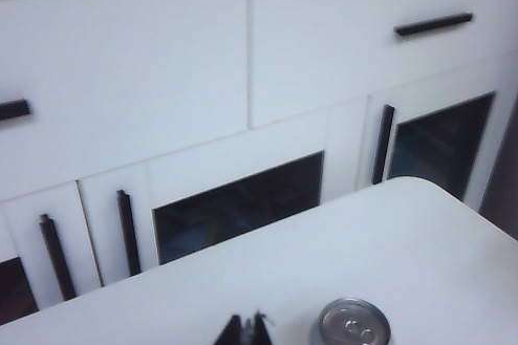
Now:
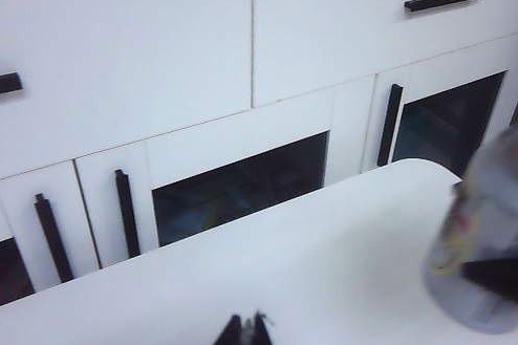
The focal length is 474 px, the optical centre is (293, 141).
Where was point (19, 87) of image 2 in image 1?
[27, 112]
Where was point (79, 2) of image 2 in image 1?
[85, 32]
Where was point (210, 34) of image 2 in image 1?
[208, 60]
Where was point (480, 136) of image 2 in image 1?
[473, 154]
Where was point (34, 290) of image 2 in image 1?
[38, 308]
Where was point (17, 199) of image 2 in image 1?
[23, 220]
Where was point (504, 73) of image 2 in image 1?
[495, 92]
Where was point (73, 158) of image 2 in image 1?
[77, 179]
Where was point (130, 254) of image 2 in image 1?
[131, 272]
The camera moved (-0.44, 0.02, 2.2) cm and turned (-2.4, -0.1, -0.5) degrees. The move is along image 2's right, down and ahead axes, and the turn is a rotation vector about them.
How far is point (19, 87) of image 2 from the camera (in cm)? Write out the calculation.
In image 1: (27, 112)
Lens distortion: small
Without the rotation = (27, 112) rotated by (2.4, 0.1, 0.5) degrees = (27, 90)
Disparity in x = 27 - 19 = 8 px, too small to triangulate
Depth ≈ 39.4 cm
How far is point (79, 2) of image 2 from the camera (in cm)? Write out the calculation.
In image 1: (85, 32)
Lens distortion: small
Without the rotation = (85, 32) rotated by (2.4, 0.1, 0.5) degrees = (85, 9)
Disparity in y = 9 - 2 = 7 px, too small to triangulate
Depth ≈ 39.9 cm
